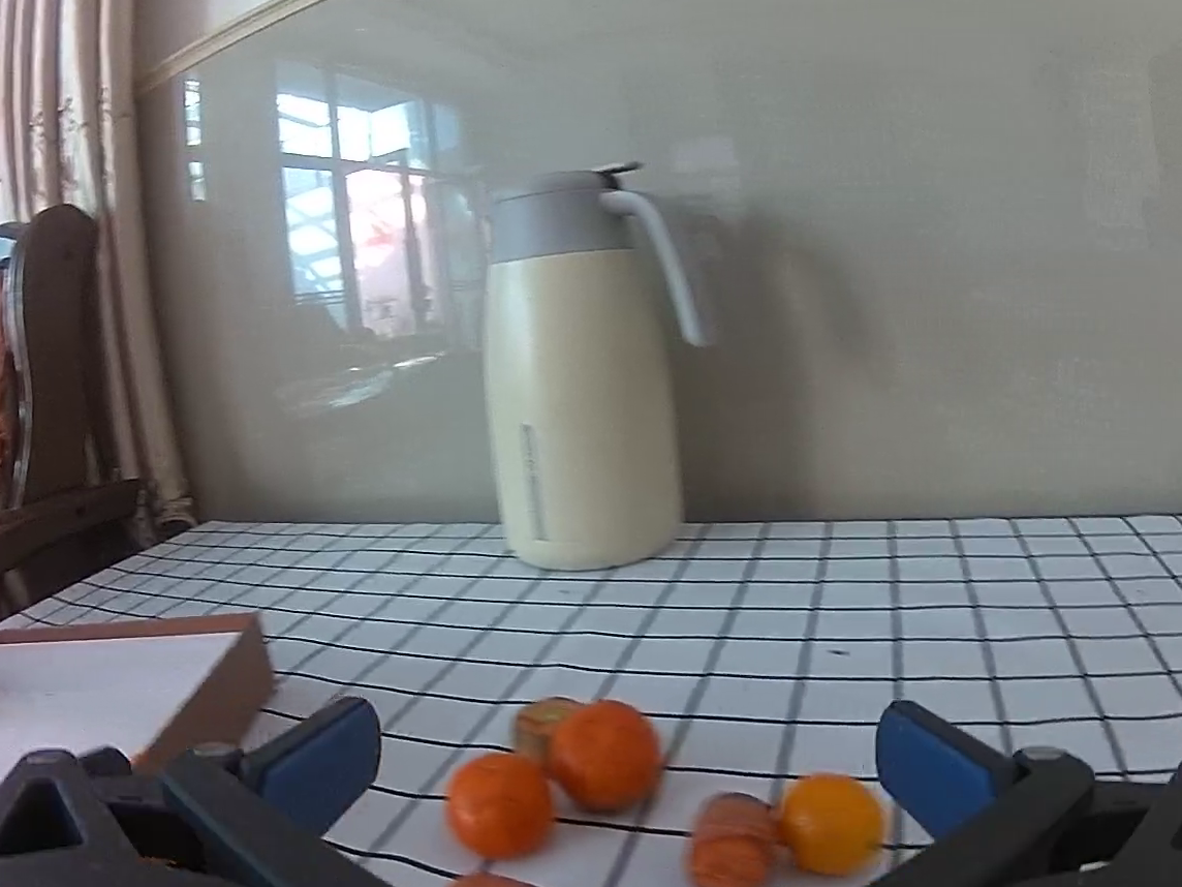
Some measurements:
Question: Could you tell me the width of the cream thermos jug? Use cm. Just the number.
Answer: 12.7

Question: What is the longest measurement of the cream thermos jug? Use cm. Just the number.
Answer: 26.7

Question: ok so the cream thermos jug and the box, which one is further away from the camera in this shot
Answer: cream thermos jug

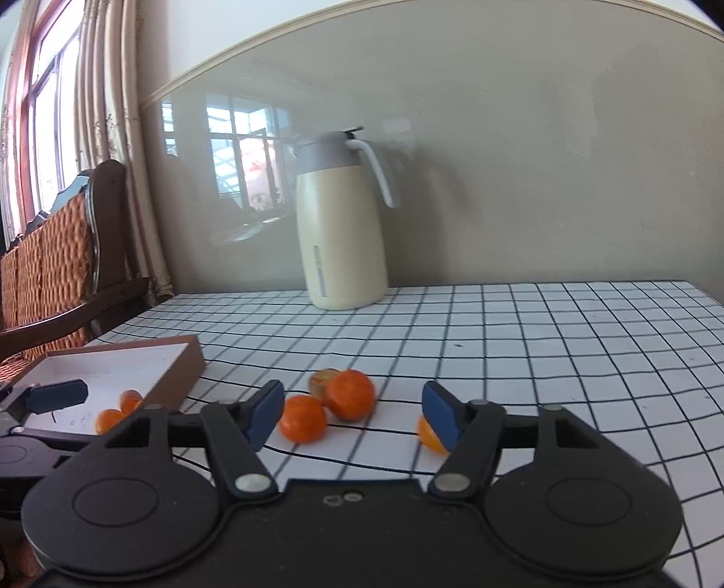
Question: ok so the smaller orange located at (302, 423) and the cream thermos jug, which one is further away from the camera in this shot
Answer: cream thermos jug

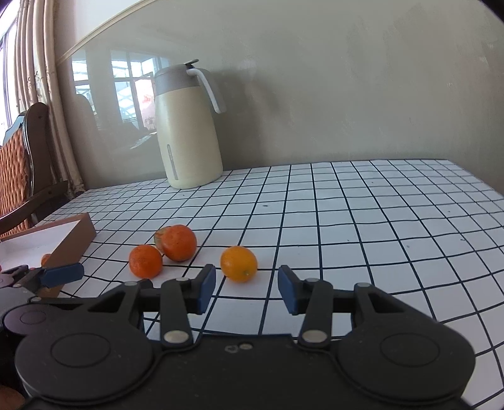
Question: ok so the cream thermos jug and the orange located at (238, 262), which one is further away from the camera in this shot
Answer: cream thermos jug

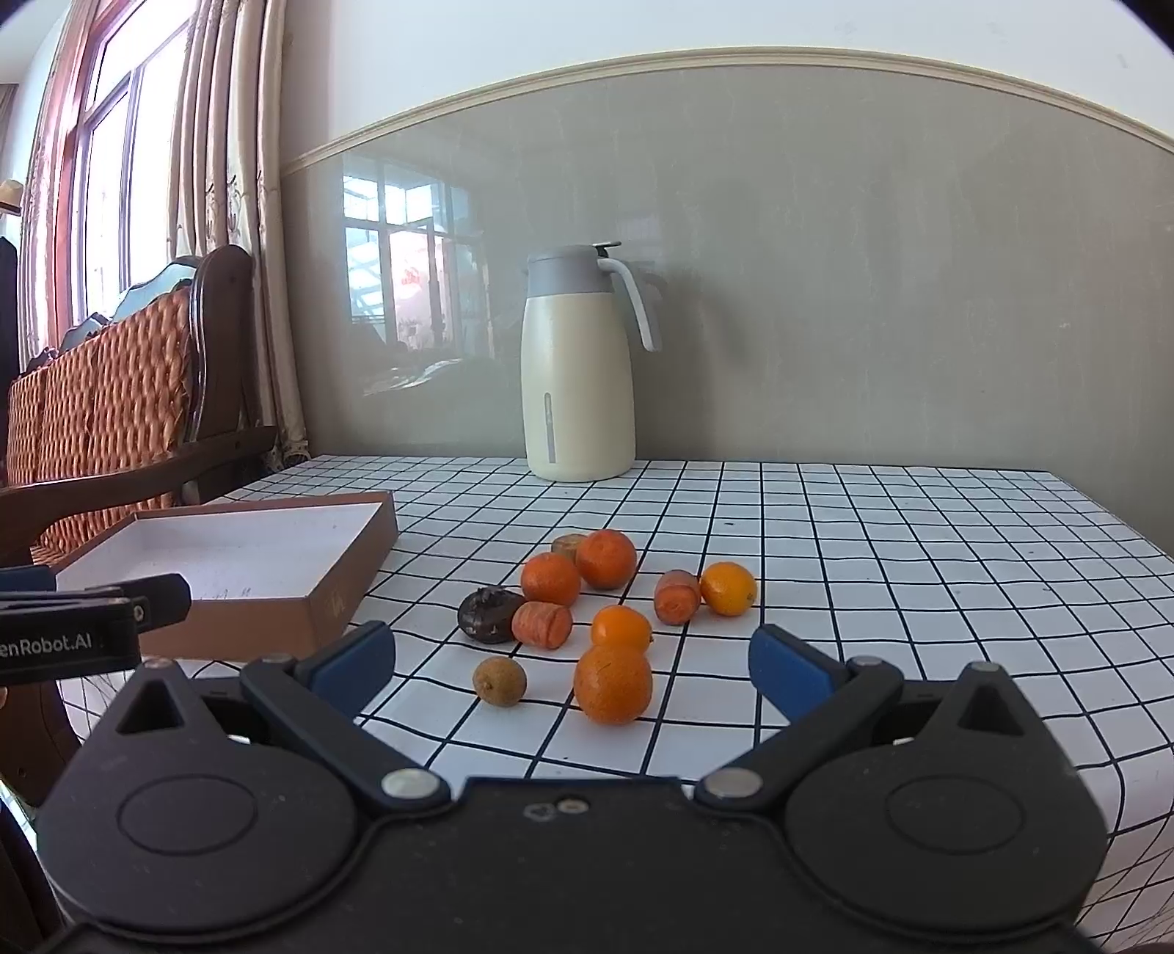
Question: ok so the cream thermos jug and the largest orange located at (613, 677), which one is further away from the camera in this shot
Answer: cream thermos jug

